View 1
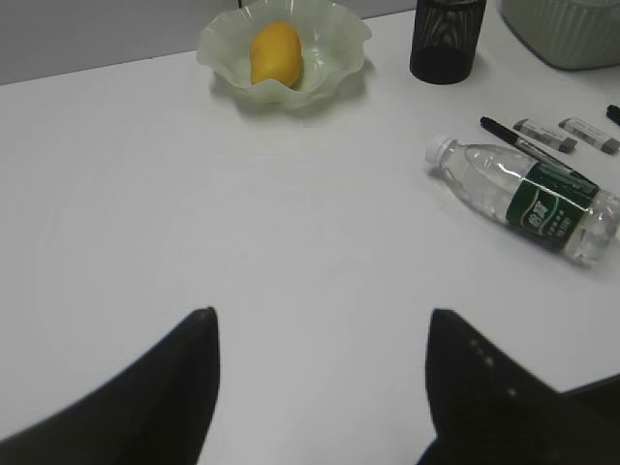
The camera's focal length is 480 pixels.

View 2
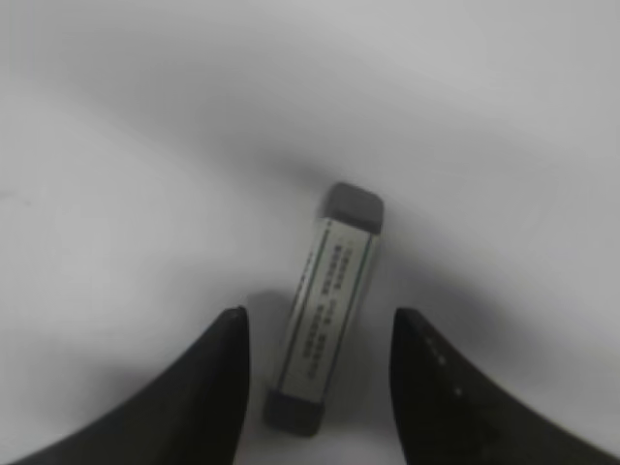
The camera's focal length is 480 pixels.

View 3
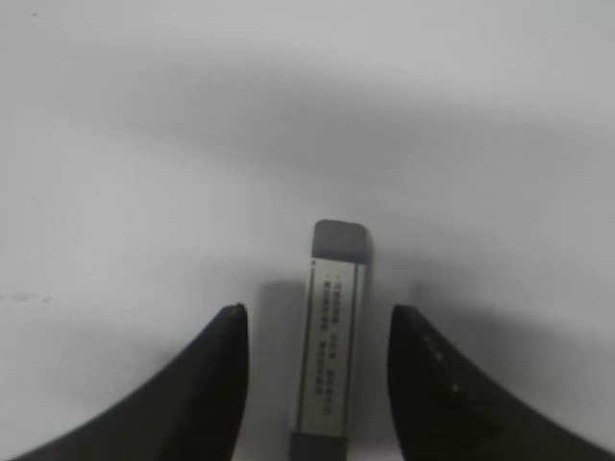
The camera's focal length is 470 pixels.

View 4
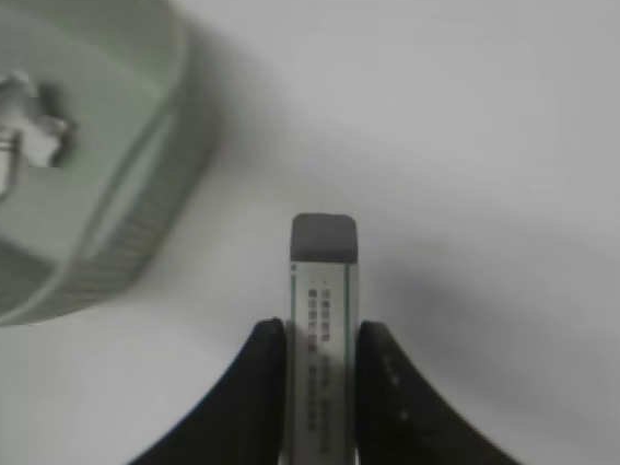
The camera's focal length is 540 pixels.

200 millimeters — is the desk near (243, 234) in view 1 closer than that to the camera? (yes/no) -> No.
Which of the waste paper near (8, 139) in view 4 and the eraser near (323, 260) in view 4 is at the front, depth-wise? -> eraser
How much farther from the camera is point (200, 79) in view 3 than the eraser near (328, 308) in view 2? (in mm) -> 21
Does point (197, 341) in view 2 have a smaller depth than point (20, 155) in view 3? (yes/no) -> Yes.
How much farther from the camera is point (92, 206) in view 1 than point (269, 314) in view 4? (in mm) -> 225
